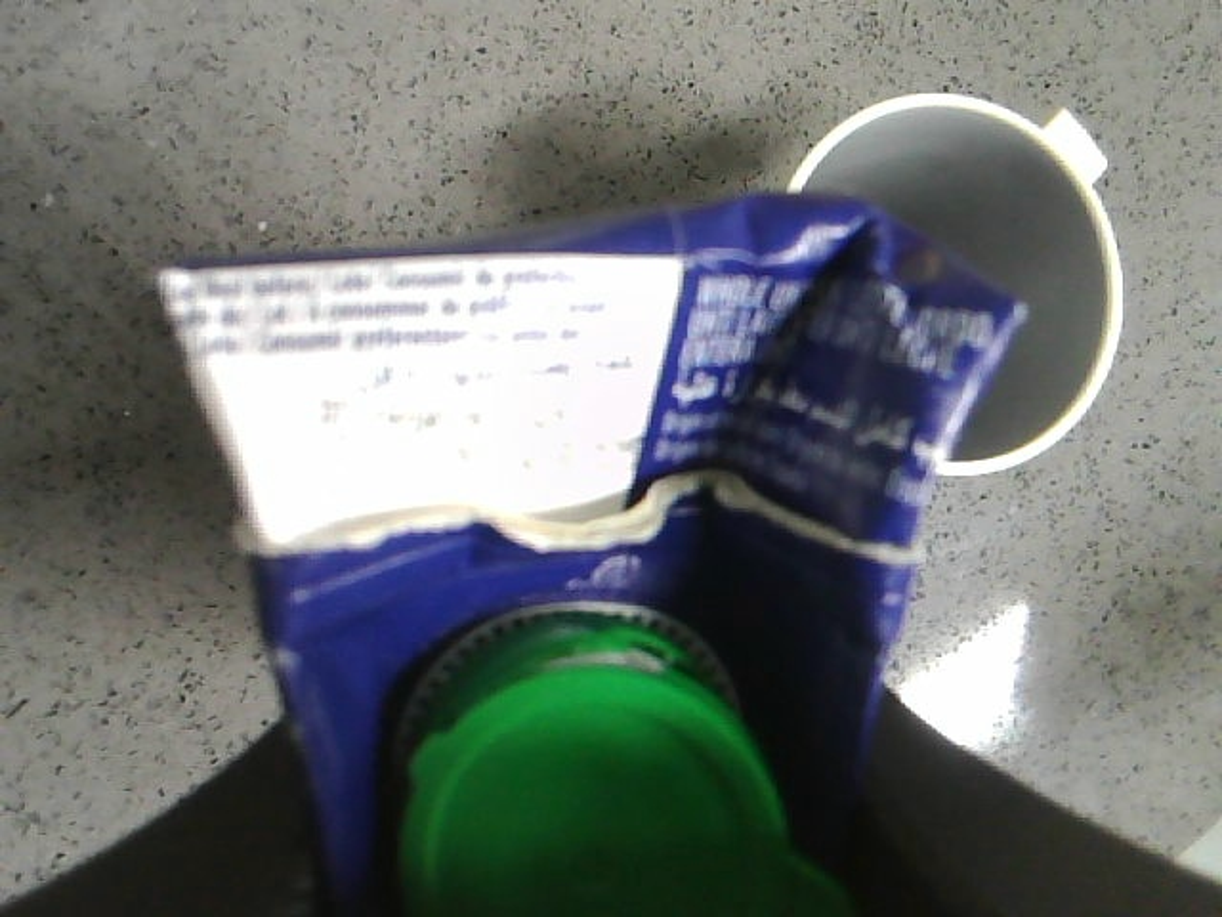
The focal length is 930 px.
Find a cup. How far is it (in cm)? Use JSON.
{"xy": [982, 180], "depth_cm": 23.0}
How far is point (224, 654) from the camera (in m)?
0.259
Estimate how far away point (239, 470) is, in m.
0.064
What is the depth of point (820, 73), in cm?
31.8
